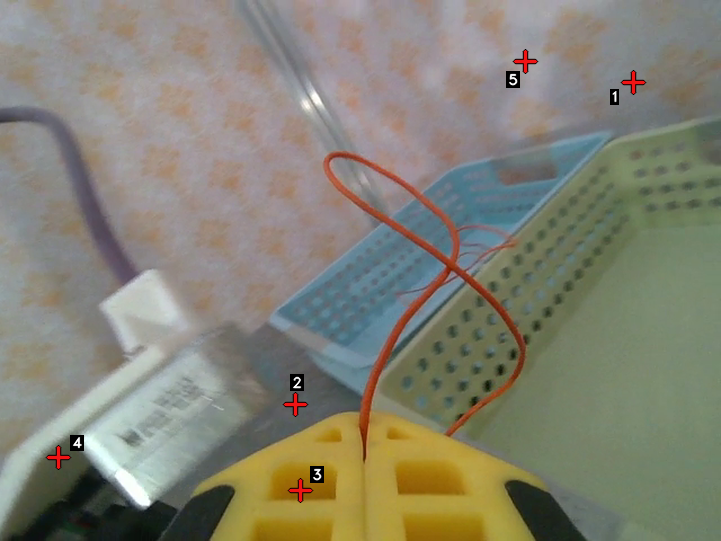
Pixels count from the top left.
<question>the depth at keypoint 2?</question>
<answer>around 0.438 m</answer>
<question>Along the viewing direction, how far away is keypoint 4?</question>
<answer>around 0.105 m</answer>
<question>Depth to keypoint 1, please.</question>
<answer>around 0.385 m</answer>
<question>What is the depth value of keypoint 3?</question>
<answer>around 0.073 m</answer>
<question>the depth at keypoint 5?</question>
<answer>around 0.445 m</answer>
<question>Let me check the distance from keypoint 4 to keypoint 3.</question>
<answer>around 0.072 m</answer>
